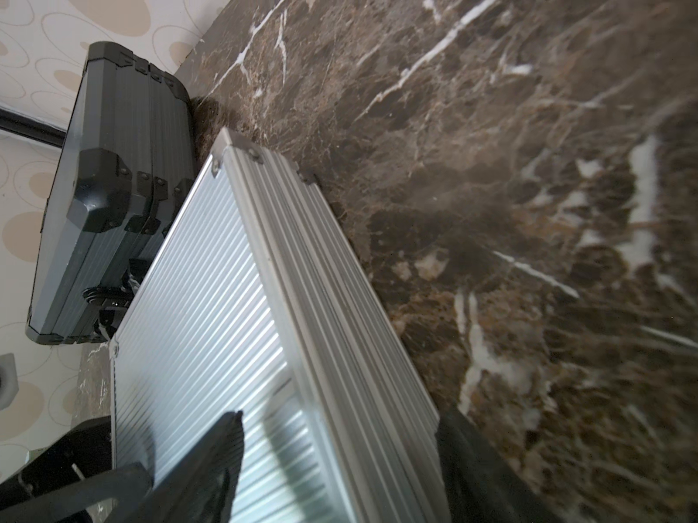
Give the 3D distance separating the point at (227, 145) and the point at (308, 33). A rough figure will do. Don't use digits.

fourteen centimetres

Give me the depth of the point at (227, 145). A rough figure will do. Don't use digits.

fifteen centimetres

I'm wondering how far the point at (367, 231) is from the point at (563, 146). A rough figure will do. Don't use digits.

nine centimetres

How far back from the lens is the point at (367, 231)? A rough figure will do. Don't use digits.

sixteen centimetres

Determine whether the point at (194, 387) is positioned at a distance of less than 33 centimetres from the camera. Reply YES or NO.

YES

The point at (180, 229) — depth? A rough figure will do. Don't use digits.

eighteen centimetres

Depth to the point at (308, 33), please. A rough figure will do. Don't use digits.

twenty-two centimetres

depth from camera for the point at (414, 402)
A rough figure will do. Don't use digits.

twelve centimetres

